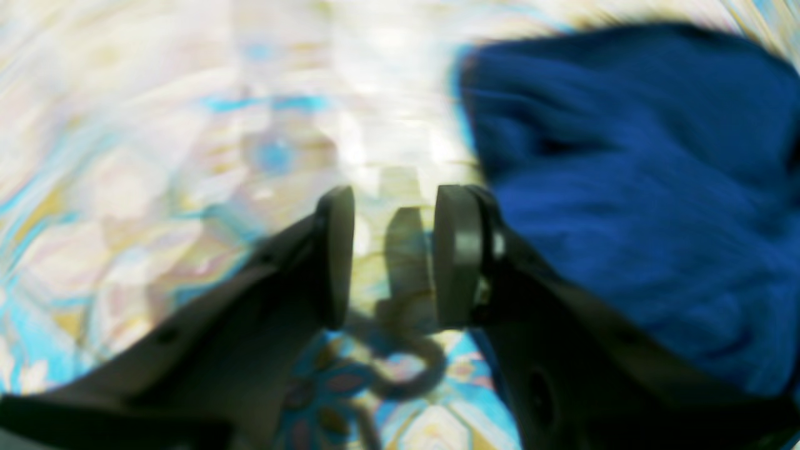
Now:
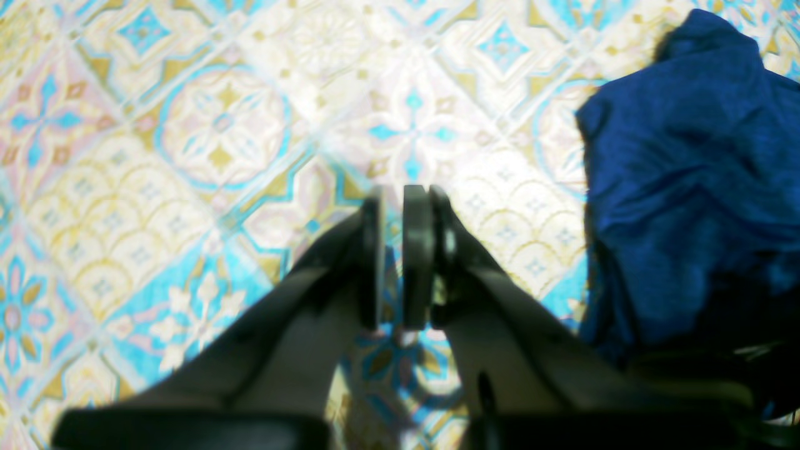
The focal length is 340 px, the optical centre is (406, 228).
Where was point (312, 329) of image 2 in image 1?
on the gripper
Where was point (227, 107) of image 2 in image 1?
out of view
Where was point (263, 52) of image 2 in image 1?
out of view
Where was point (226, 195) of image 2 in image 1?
out of view
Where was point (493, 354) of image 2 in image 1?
on the gripper
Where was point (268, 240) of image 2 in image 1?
[61, 296]
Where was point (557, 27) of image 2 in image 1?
out of view
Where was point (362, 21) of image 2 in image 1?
out of view
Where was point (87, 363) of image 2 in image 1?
out of view
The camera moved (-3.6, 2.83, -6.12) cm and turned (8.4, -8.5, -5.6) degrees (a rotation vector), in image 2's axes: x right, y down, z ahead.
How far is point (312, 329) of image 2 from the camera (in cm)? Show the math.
Same point in image 1: it moves with the camera, so can't triangulate
Depth ≈ 7.4 cm
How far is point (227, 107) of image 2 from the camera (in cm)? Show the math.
Same point in image 1: out of view, so can't triangulate
Depth ≈ 22.2 cm
